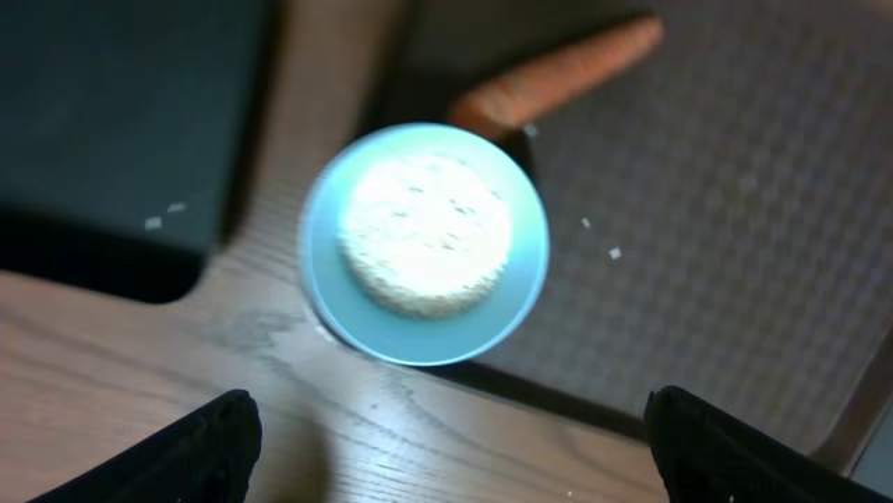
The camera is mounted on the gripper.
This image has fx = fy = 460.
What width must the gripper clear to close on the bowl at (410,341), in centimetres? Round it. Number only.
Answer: 12
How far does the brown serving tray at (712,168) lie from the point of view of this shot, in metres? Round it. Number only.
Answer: 0.28
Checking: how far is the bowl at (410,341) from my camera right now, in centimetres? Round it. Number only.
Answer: 25
